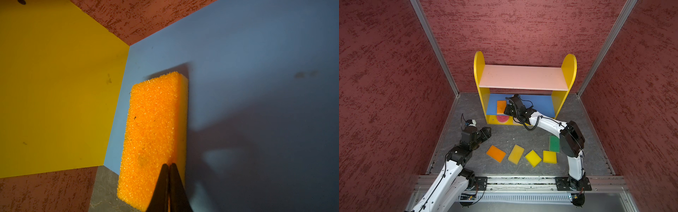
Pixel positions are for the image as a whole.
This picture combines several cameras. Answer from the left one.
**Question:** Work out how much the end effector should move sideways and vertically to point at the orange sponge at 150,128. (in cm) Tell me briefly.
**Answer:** Approximately 1.5 centimetres to the left and 1.5 centimetres up.

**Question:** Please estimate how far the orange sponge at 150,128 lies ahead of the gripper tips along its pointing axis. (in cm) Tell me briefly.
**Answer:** Estimated 3.1 centimetres.

